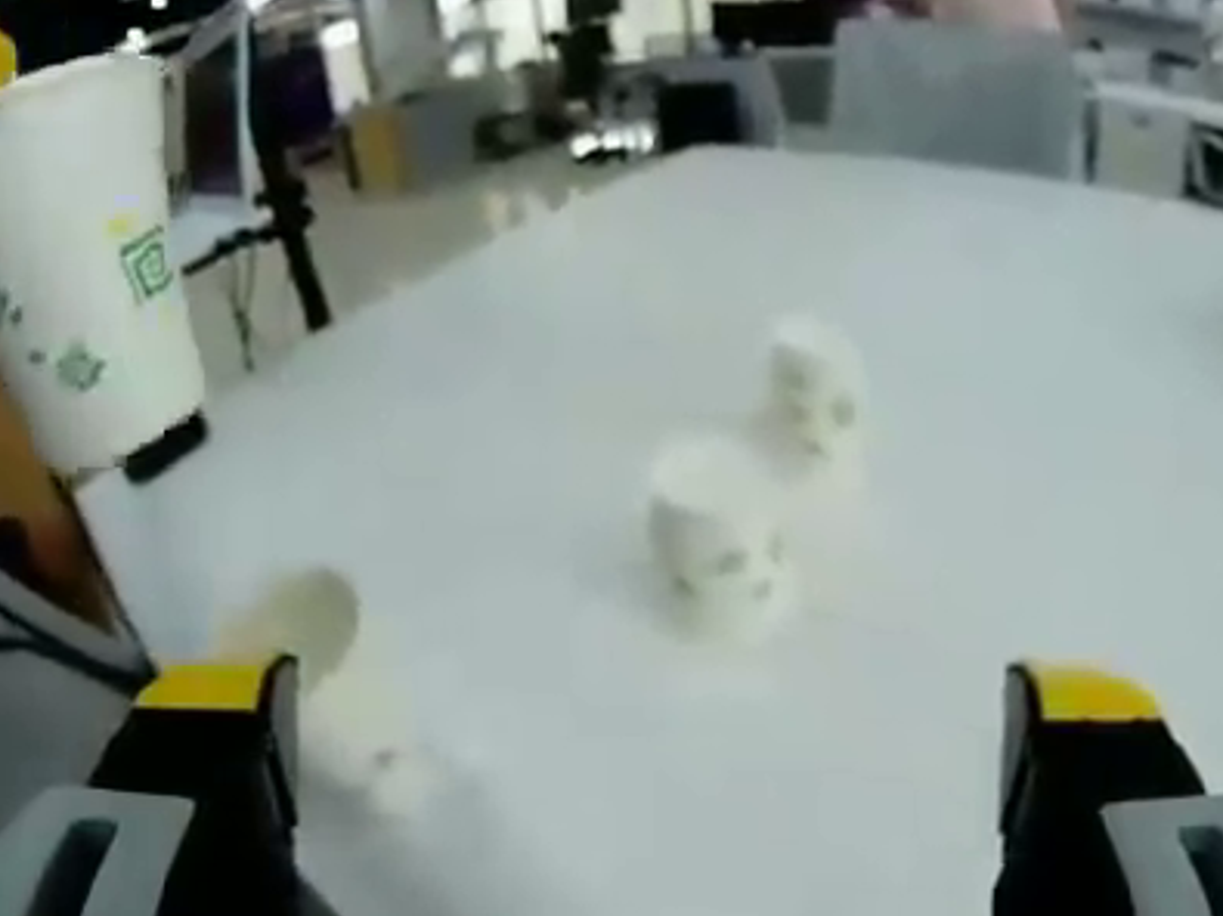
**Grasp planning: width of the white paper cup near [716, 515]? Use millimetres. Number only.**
54

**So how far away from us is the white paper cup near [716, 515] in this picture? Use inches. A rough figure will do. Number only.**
10

